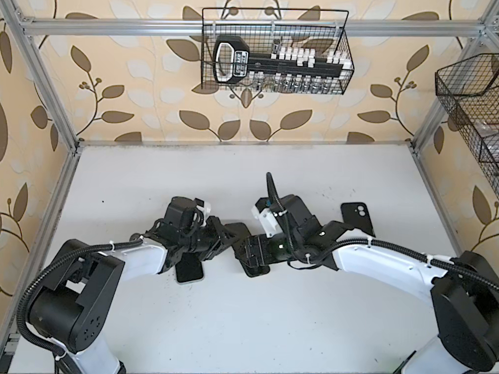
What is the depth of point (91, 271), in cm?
53.0
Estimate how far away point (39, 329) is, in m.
0.48
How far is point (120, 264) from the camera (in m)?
0.50
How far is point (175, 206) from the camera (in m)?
0.74
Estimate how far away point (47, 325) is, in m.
0.49
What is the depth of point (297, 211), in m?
0.69
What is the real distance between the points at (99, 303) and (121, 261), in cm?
6.9
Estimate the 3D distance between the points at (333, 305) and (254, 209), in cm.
31.0
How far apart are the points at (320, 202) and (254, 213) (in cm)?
33.3
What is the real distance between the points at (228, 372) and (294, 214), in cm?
38.9
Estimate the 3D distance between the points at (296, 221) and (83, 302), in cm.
39.4
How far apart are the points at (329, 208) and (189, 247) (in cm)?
47.9
